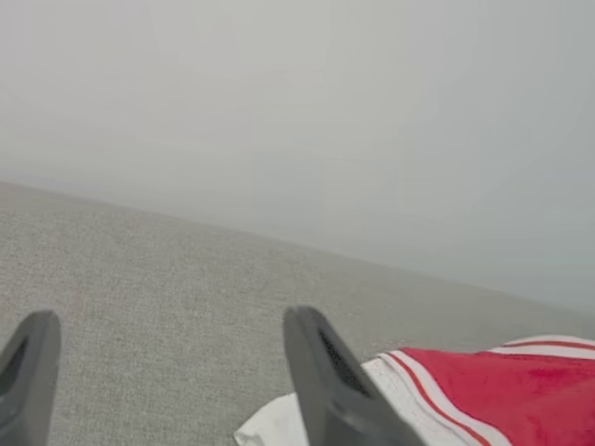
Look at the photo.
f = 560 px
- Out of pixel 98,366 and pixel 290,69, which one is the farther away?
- Pixel 290,69 sits farther back.
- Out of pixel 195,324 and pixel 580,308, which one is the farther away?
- Pixel 580,308 sits farther back.
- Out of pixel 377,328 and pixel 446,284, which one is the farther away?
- Pixel 446,284 sits farther back.
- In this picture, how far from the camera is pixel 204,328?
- Roughly 342 mm.
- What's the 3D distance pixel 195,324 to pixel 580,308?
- Approximately 618 mm.
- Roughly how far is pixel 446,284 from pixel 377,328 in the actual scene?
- Roughly 133 mm.
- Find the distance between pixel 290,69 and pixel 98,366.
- It comes to 386 mm.
